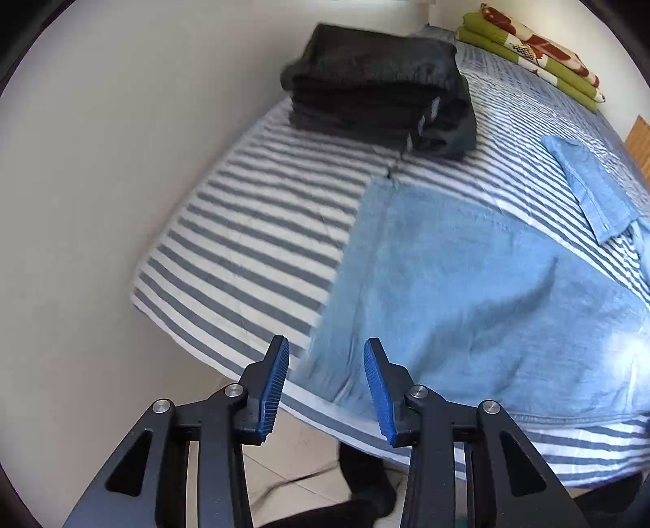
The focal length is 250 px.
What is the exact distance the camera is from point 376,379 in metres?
0.094

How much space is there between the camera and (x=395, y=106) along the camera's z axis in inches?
9.41

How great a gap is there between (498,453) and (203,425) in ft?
0.299

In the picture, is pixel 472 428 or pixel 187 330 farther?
pixel 187 330

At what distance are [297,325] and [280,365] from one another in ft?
0.386

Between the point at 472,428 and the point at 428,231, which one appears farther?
the point at 428,231

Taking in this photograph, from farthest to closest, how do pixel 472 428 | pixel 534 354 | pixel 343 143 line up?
pixel 343 143 → pixel 534 354 → pixel 472 428

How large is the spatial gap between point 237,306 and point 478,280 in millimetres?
236

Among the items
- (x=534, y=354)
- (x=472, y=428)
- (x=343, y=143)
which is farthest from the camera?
(x=343, y=143)

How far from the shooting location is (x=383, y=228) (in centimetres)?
24.9

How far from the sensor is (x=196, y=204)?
29.3 cm

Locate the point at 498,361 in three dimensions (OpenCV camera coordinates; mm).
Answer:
(154, 75, 176)

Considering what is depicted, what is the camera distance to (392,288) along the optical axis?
221 mm

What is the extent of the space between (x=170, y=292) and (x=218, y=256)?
74 millimetres

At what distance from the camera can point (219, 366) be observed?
212 mm

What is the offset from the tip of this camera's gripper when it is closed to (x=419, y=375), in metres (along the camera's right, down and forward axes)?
(0.077, 0.046, 0.056)

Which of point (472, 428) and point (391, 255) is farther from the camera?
point (391, 255)

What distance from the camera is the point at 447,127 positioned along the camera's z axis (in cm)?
23.3

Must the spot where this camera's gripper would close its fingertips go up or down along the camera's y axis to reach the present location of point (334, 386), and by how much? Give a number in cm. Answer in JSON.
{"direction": "down", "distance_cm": 5.6}

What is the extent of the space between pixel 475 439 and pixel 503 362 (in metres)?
0.159

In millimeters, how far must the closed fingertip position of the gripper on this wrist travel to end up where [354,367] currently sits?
82

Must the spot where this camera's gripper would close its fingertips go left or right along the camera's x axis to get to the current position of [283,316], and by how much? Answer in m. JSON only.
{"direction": "left", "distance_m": 0.038}

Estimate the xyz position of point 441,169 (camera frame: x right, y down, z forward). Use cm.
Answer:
(14.3, -13.4, 26.6)

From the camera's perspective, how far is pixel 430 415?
0.219 feet

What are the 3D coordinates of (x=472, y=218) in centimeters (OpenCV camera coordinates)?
(16.3, -6.5, 23.9)

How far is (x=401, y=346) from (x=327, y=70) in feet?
1.051

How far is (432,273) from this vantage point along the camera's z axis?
0.726 ft
